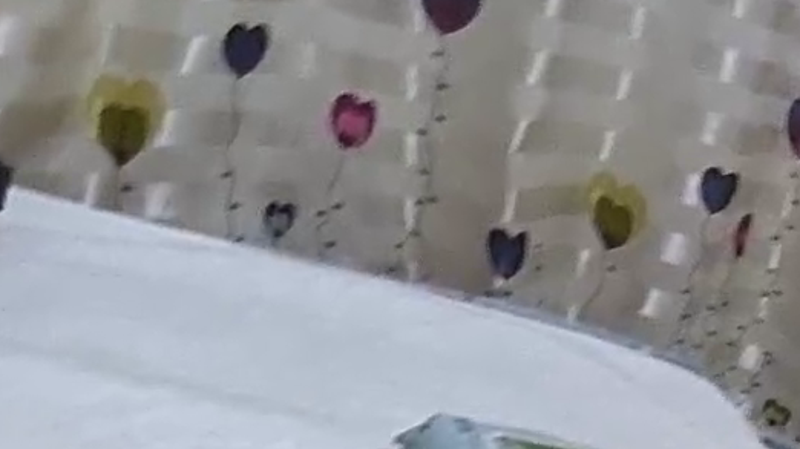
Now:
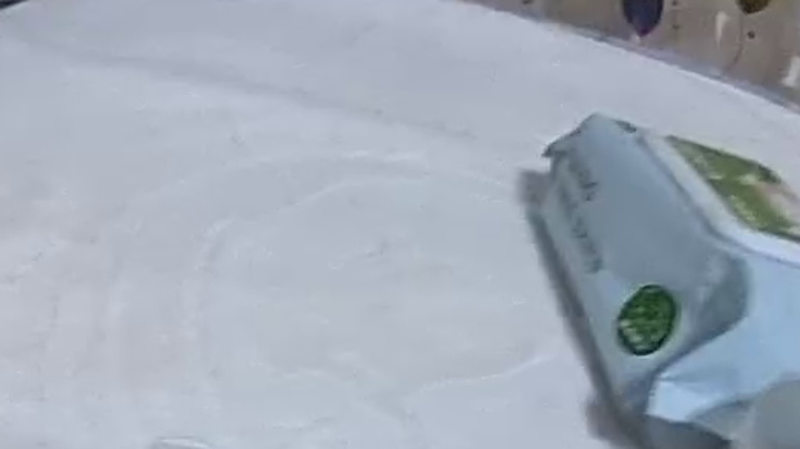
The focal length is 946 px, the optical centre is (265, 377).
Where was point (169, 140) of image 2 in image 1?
[70, 434]
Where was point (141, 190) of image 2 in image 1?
out of view
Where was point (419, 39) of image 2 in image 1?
[293, 314]
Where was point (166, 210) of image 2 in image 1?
out of view
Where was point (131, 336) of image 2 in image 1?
out of view
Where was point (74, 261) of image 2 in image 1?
out of view
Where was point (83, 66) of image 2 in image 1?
out of view
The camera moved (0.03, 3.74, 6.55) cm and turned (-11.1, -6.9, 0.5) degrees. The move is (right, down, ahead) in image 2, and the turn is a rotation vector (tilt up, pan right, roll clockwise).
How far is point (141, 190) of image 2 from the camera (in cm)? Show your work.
Same point in image 1: out of view, so can't triangulate
Estimated depth ≈ 33.3 cm
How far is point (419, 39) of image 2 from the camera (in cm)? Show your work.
Same point in image 1: (293, 314)
Lens distortion: too large to triangulate
Estimated depth ≈ 49.8 cm
